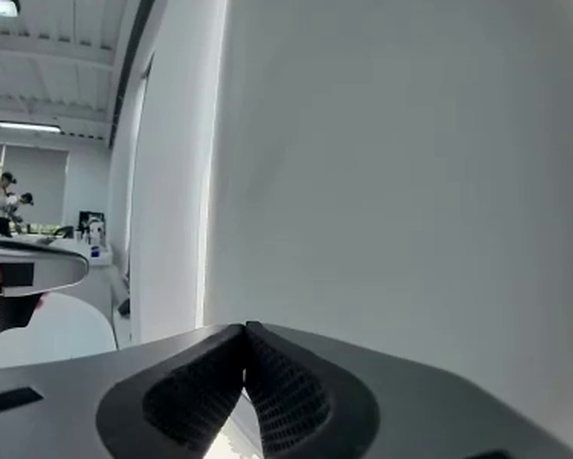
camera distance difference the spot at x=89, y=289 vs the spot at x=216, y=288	612 millimetres
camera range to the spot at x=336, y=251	328 millimetres
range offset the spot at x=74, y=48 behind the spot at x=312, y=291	1089 millimetres
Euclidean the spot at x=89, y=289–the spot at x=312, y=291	1619 millimetres
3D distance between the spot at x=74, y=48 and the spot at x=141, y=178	2735 millimetres
